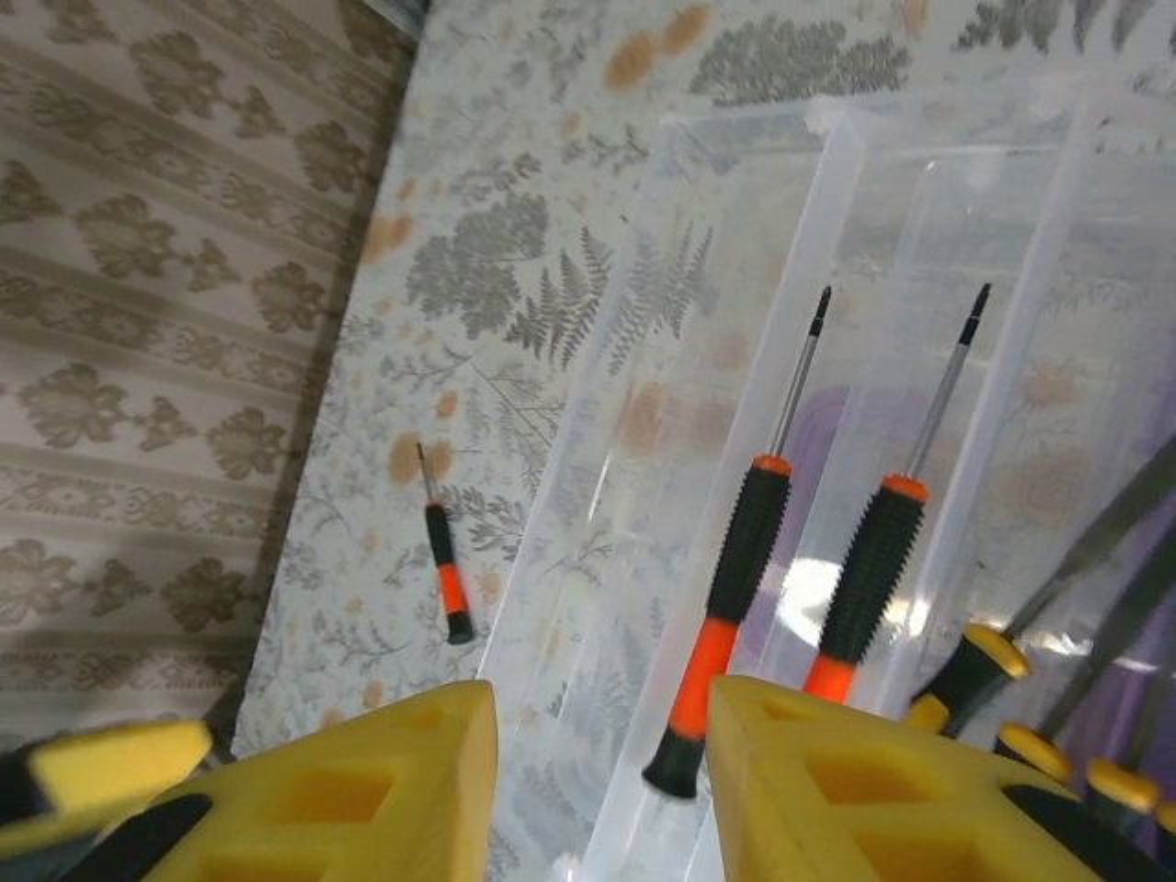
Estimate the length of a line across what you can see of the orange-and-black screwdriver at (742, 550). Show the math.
True size ~ 14.4 cm
Endpoints: (666, 792), (826, 289)
Apparent size = sqrt((826 - 666)**2 + (792 - 289)**2) = 528 px
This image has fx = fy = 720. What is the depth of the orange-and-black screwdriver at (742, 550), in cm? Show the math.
Depth = focal length * true size / apparent size = 720 * 14.4 / 528 = 19.6 cm
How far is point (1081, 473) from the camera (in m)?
0.246
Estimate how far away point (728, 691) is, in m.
0.084
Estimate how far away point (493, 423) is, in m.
0.459
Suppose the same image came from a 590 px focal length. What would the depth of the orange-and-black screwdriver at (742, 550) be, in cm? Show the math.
Depth = focal length * true size / apparent size = 590 * 14.4 / 528 = 16.1 cm
